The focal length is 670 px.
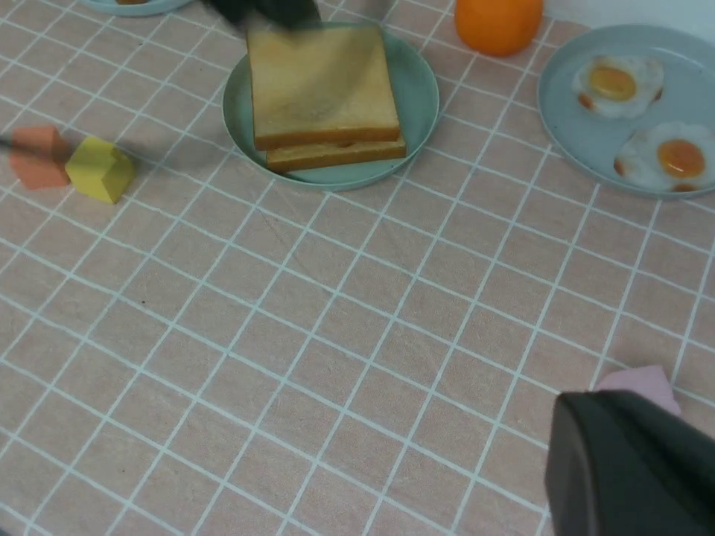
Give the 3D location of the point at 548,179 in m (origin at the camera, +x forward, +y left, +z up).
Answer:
(0.568, -0.158, 0.073)

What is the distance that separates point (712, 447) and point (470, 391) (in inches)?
15.33

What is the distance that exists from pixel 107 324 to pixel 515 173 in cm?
34.9

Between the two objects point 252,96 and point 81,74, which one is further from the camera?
point 81,74

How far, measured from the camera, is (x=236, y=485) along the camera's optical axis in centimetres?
44.3

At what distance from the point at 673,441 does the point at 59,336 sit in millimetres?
480

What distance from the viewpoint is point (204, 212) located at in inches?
21.60

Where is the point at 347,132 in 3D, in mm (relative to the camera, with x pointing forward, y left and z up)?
(539, 8, 108)

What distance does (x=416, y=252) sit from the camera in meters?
0.532

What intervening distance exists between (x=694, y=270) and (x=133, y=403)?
1.401 feet

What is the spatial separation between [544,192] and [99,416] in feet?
1.262

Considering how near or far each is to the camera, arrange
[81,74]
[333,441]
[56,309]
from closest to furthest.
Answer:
[333,441] → [56,309] → [81,74]

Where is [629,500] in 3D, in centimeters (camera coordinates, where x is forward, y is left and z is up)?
(8.5, -3.3, -2.9)

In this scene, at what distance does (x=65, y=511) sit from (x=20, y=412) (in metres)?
0.080

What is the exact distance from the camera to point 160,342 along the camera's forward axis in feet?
1.616

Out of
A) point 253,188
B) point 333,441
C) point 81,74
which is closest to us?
point 333,441

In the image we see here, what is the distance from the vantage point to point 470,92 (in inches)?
24.24

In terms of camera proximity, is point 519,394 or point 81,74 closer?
point 519,394

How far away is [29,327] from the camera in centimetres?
49.7

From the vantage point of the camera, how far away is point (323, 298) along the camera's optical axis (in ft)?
1.678

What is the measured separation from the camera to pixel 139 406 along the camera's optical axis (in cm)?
46.8

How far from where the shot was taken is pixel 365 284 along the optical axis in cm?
51.8

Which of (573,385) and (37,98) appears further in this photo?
(37,98)
